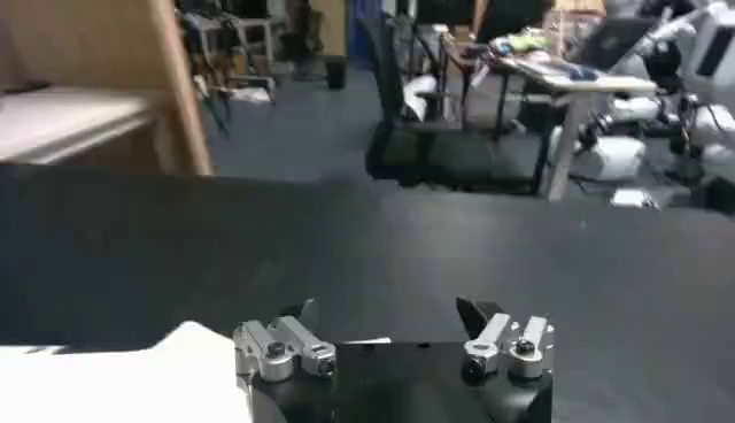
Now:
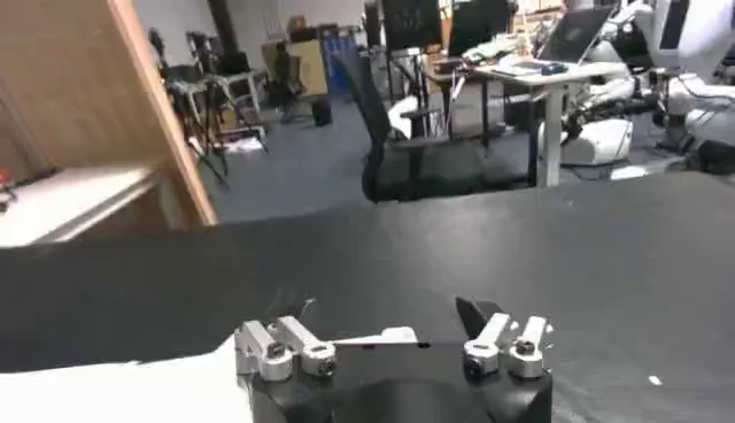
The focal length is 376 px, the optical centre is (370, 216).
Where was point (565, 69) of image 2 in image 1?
[594, 77]
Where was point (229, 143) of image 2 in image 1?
[235, 89]
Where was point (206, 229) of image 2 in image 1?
[201, 179]
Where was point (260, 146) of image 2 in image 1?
[267, 98]
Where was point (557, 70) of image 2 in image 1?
[585, 77]
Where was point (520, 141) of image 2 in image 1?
[531, 143]
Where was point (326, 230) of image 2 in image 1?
[326, 203]
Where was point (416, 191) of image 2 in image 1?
[418, 174]
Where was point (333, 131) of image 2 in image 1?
[345, 97]
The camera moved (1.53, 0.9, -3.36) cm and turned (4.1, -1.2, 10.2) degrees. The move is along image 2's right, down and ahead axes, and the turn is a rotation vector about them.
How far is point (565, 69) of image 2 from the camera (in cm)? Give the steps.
Same point in image 1: (594, 77)
Lens distortion: small
Corrected for the turn = (594, 77) rotated by (-4.1, 1.2, -10.2) degrees = (573, 68)
Shift in x = 573 - 565 = 8 px, too small to triangulate
Depth by eye ~ 139.1 cm
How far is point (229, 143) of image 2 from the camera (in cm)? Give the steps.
Same point in image 1: (235, 89)
Lens distortion: small
Corrected for the turn = (235, 89) rotated by (-4.1, 1.2, -10.2) degrees = (229, 143)
Shift in x = 229 - 229 = 0 px, too small to triangulate
Depth by eye ~ 486.1 cm
